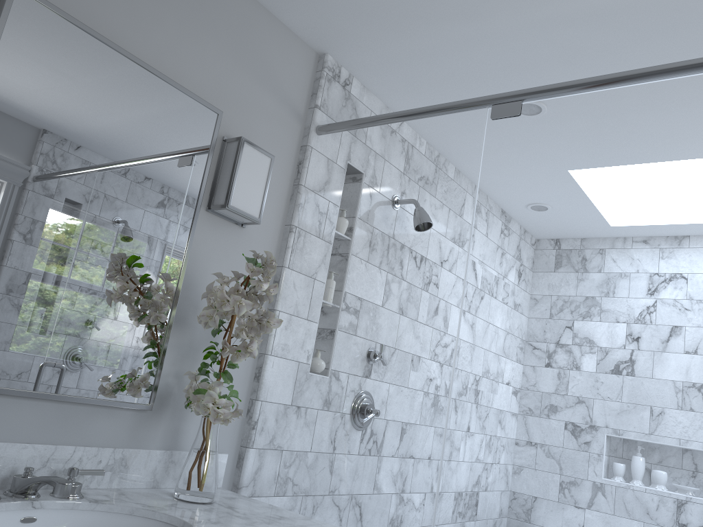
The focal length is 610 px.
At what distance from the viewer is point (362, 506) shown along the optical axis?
4505 millimetres

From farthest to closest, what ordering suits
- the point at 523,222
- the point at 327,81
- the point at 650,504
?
1. the point at 523,222
2. the point at 650,504
3. the point at 327,81

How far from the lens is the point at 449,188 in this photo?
648 cm

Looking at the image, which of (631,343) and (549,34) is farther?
(631,343)

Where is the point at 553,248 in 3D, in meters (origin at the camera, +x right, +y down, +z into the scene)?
(2.22, -0.16, 6.68)

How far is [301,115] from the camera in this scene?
237cm

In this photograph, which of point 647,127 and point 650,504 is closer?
point 650,504

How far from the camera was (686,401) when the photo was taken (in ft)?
17.0

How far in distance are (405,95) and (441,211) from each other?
3.73 m

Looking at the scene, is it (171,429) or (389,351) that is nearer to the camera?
(171,429)

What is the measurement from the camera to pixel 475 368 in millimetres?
5628

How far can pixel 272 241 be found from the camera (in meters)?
2.24

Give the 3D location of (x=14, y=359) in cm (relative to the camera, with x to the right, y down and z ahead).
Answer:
(-82, 23, 149)

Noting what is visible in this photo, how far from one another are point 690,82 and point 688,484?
3414 millimetres

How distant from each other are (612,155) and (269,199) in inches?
182

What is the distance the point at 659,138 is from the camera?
559 centimetres

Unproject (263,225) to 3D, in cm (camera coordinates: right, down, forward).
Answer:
(-32, -14, 221)

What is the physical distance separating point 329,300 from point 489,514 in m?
2.28

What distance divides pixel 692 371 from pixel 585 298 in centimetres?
120

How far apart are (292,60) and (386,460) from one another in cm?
340

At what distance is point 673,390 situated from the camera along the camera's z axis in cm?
528

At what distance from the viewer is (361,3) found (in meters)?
2.09

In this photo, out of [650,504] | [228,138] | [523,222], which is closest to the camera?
[228,138]
